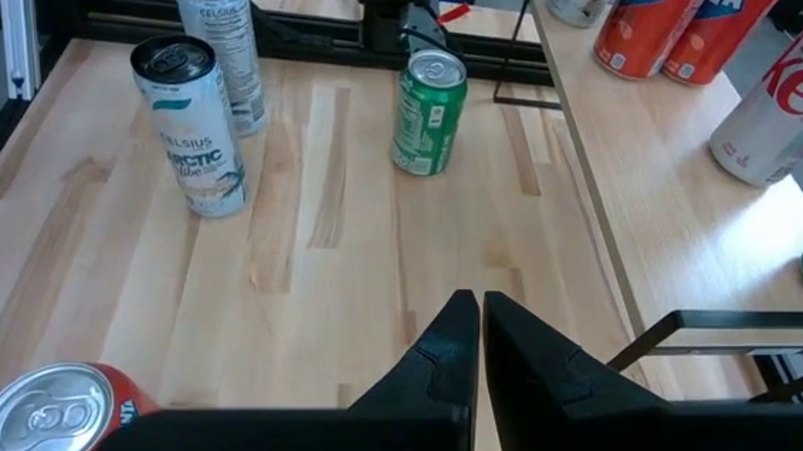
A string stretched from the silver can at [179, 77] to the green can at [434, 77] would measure 20.5 centimeters.
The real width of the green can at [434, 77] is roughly 6.0 centimeters.
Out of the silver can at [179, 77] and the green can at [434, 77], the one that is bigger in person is the silver can.
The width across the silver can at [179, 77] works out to 5.5 centimeters.
